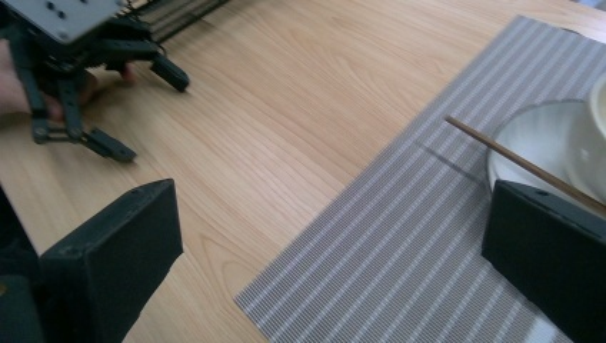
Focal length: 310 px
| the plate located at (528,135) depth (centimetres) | 25.3 |
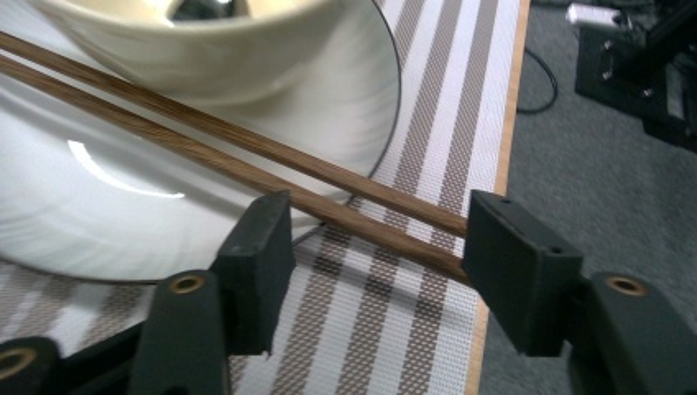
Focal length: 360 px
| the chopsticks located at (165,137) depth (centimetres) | 12.7 |
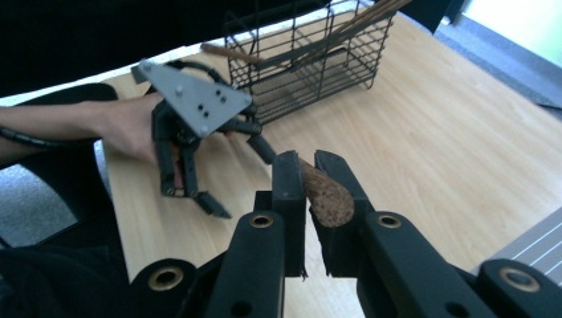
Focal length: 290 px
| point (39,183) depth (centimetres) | 116.8 |
